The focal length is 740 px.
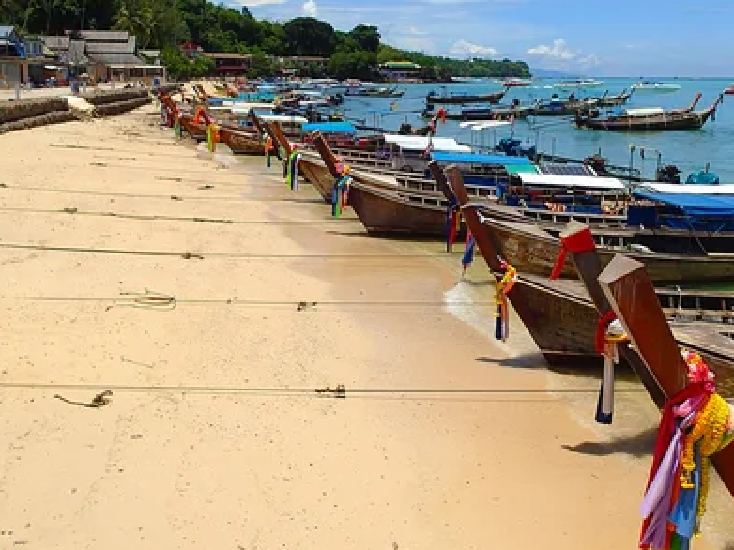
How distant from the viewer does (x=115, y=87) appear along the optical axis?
69.3m

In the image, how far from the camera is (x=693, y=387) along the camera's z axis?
19.6 ft

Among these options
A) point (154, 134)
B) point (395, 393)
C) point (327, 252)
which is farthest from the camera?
point (154, 134)

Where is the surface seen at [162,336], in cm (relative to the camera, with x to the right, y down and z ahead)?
(-318, 95, 1180)

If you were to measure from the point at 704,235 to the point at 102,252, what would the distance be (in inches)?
585

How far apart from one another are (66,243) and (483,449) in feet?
36.4

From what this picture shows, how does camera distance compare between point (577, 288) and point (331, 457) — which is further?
point (577, 288)

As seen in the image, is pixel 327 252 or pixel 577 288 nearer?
pixel 577 288

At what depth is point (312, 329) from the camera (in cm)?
1296

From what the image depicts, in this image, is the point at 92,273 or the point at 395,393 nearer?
the point at 395,393

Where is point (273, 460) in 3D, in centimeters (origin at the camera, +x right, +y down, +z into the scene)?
(-104, 206, 853)

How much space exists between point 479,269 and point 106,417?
11.0 m

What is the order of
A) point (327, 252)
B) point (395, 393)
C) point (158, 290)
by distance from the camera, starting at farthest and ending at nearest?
point (327, 252)
point (158, 290)
point (395, 393)

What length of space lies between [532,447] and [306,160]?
61.3ft

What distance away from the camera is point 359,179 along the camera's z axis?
21.9 meters

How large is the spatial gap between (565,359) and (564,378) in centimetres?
32

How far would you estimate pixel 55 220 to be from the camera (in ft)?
60.3

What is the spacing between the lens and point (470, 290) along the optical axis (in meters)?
16.3

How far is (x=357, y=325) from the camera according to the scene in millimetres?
13451

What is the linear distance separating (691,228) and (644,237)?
4.47ft

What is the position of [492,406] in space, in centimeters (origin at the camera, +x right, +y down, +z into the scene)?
(175, 181, 1042)

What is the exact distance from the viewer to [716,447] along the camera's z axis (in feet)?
19.7

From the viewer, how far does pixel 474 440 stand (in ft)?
30.9
